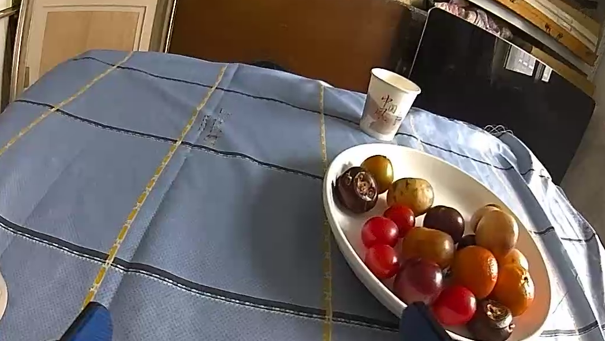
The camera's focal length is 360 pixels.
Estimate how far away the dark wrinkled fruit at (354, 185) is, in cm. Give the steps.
Real span ≈ 4.0 cm
Opposite edges: (349, 168), (363, 212)
Span in the image = √((363 - 349)² + (212 - 168)²) = 46 px
Depth = focal length · real span / span in the image = 360 · 4.0 / 46 = 31.3 cm
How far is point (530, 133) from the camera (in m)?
1.148
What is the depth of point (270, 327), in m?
0.223
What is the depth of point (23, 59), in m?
1.099
